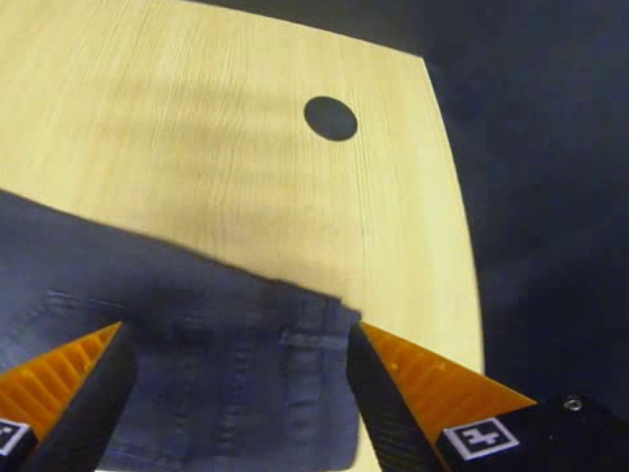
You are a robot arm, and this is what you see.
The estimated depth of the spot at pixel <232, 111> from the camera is 0.317 meters.
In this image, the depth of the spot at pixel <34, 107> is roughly 0.247 meters.
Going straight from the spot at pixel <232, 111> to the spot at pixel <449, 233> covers 0.222 meters.
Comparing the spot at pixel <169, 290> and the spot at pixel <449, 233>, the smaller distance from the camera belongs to the spot at pixel <169, 290>.
